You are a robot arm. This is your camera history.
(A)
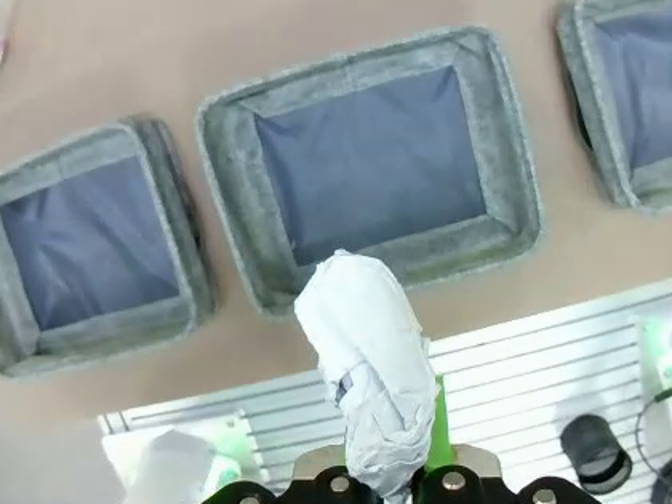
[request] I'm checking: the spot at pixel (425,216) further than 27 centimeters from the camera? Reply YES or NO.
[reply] YES.
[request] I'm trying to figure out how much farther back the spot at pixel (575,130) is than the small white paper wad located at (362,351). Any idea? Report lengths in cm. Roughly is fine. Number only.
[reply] 44
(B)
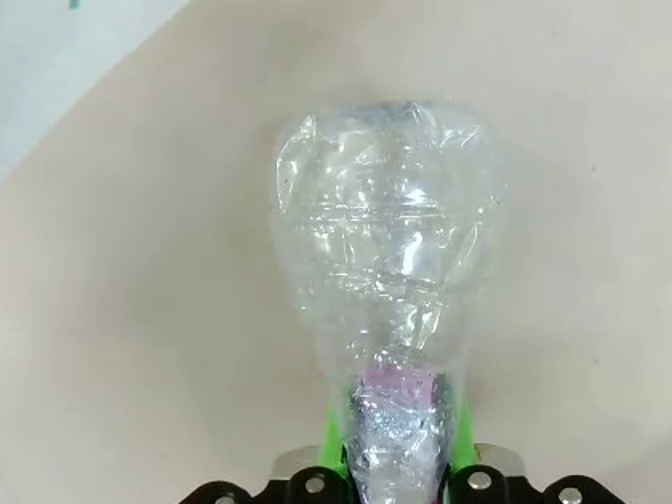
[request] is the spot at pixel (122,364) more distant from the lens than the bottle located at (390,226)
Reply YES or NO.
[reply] YES.
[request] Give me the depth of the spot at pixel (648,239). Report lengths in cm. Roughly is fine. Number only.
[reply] 16
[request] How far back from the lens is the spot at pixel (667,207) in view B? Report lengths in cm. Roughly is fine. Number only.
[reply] 16
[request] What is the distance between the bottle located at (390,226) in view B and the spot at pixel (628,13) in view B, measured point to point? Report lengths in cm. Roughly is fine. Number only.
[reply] 10
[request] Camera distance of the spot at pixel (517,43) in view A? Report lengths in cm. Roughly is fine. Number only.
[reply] 54
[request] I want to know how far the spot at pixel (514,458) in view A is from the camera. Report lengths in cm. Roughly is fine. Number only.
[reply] 81
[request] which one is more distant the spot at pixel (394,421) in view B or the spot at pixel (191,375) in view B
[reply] spot at pixel (191,375) in view B
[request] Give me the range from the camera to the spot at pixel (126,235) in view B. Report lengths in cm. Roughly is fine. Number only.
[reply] 17
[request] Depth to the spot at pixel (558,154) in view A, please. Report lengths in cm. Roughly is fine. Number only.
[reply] 56
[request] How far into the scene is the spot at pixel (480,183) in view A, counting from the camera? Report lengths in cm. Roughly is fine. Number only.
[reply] 57
